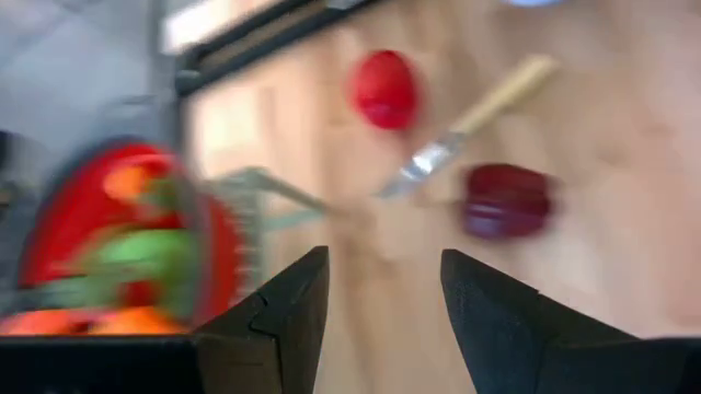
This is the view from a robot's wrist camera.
the small red fruit at 383,87 from gripper fingertips = 269 millimeters
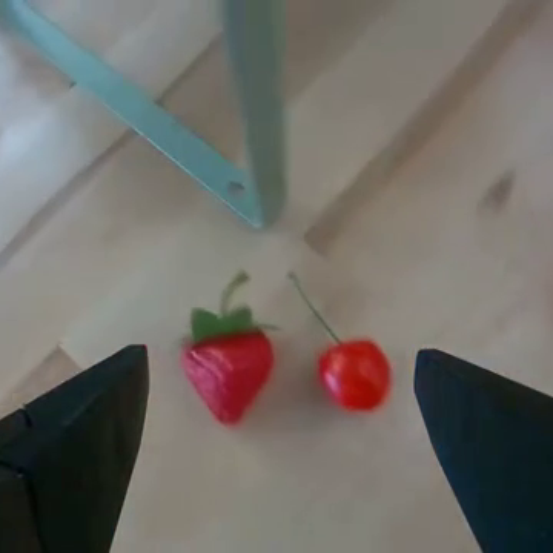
the strawberry at 228,354 from gripper fingertips = 53 millimeters
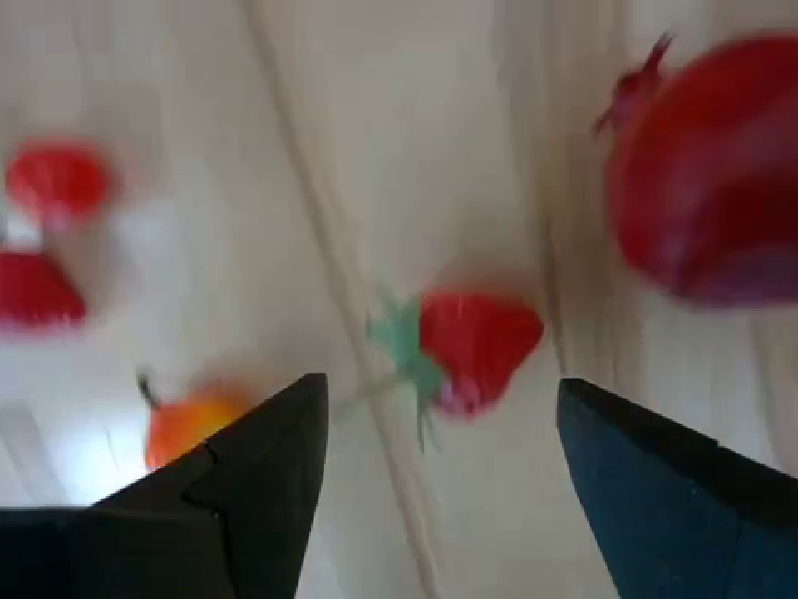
the strawberry at 4,292 from gripper fingertips = 139 millimeters
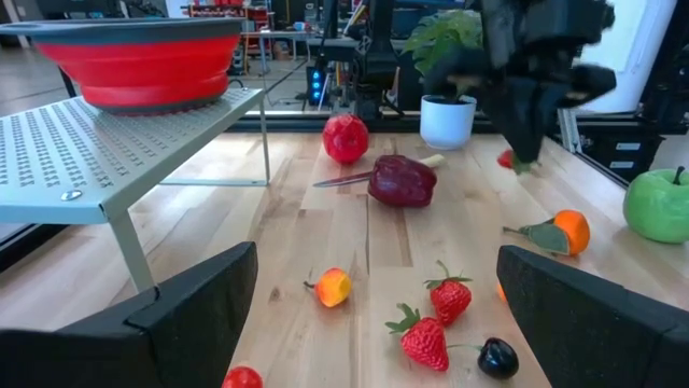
the small red strawberry at 450,294 from gripper fingertips = 190 millimeters
